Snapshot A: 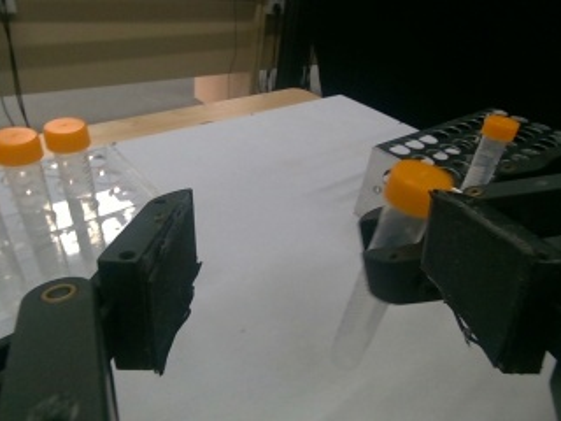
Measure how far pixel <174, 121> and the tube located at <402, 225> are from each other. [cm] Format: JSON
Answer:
{"estimate_cm": 46.4}
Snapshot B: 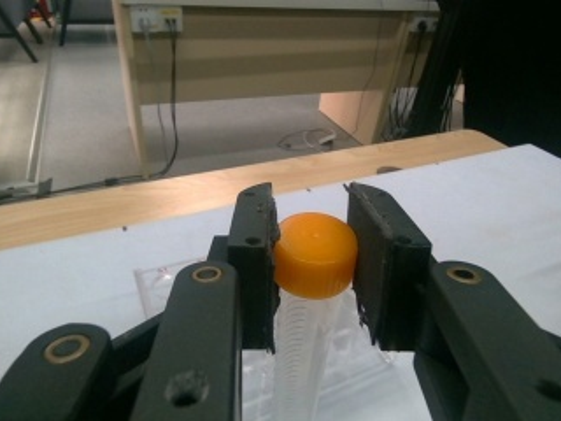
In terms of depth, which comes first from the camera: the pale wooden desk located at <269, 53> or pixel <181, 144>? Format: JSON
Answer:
{"estimate": "pale wooden desk located at <269, 53>"}
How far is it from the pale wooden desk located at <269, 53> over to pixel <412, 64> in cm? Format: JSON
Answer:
{"estimate_cm": 70.6}
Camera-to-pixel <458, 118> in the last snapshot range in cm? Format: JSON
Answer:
{"estimate_cm": 165.6}
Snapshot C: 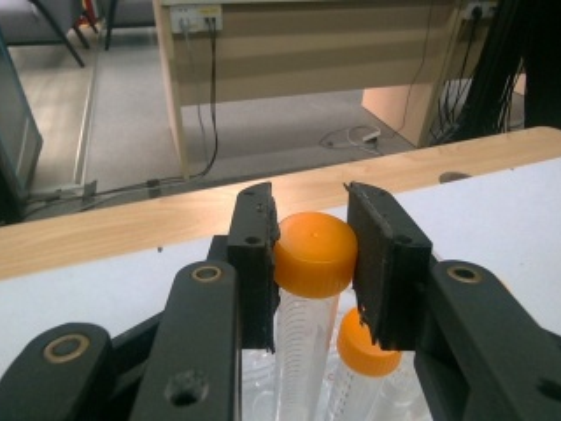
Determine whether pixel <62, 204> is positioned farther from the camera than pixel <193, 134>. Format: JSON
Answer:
{"estimate": false}
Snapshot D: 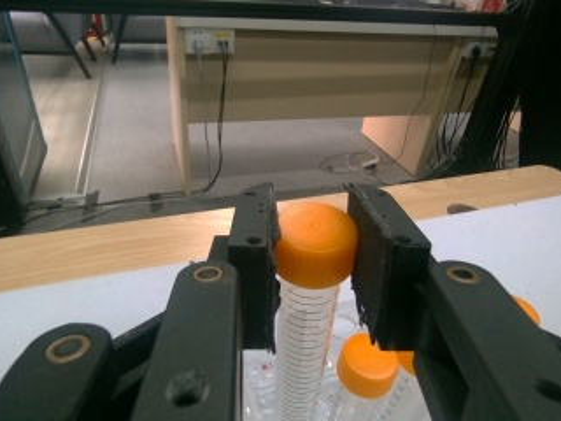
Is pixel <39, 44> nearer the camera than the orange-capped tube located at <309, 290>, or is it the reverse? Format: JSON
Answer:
{"estimate": "orange-capped tube located at <309, 290>"}
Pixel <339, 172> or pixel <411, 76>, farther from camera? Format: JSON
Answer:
{"estimate": "pixel <339, 172>"}
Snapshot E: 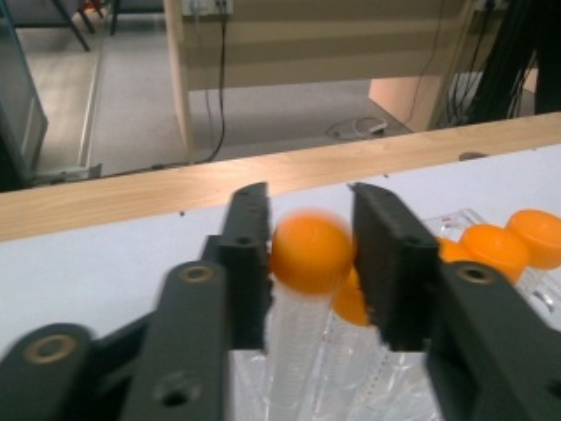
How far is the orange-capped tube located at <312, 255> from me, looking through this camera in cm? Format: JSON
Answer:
{"estimate_cm": 9.7}
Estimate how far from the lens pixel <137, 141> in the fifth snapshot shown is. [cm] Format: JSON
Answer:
{"estimate_cm": 177.2}
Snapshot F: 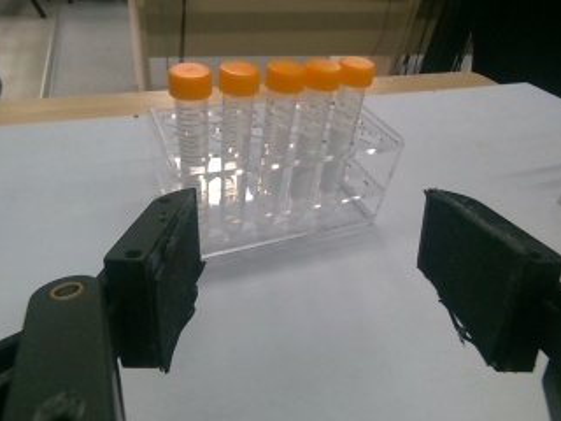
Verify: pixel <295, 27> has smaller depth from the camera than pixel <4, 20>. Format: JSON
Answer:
{"estimate": true}
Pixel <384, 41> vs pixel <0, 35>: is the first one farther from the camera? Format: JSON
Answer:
{"estimate": false}
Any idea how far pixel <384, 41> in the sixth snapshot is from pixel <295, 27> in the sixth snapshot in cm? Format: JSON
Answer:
{"estimate_cm": 43.5}
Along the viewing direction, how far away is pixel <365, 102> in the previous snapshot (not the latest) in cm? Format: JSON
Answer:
{"estimate_cm": 229.0}
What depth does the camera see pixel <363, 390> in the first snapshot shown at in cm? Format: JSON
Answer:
{"estimate_cm": 22.8}
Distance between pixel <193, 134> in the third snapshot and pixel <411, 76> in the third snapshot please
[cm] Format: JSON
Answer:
{"estimate_cm": 105.6}
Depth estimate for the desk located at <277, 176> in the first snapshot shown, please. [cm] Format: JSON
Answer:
{"estimate_cm": 41.6}
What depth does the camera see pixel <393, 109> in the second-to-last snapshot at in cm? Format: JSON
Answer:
{"estimate_cm": 209.8}
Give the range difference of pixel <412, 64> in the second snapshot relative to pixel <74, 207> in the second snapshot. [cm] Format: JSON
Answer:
{"estimate_cm": 135.6}
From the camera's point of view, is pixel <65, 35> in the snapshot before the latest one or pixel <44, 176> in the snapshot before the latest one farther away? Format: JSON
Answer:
{"estimate": "pixel <65, 35> in the snapshot before the latest one"}
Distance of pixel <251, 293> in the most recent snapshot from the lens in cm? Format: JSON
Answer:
{"estimate_cm": 23.4}
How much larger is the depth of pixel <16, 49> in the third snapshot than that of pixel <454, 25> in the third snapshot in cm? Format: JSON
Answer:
{"estimate_cm": 163.0}
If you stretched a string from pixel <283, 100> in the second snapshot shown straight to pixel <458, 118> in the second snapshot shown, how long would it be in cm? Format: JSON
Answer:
{"estimate_cm": 119.6}
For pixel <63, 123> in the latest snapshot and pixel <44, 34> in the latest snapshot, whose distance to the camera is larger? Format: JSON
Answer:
{"estimate": "pixel <44, 34> in the latest snapshot"}
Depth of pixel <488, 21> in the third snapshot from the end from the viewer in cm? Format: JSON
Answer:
{"estimate_cm": 134.2}
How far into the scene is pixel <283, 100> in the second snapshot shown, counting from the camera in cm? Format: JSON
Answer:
{"estimate_cm": 252.7}
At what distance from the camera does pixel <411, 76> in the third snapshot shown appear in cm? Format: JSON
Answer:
{"estimate_cm": 161.9}
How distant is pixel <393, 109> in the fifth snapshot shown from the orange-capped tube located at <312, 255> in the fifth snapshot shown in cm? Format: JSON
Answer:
{"estimate_cm": 216.7}
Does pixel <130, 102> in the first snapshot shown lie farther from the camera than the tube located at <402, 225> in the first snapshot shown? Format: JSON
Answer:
{"estimate": true}
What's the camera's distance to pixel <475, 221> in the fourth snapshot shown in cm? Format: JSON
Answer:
{"estimate_cm": 43.6}
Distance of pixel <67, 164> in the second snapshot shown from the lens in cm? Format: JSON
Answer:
{"estimate_cm": 166.4}
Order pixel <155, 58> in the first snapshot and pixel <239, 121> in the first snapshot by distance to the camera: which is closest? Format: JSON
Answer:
{"estimate": "pixel <239, 121> in the first snapshot"}
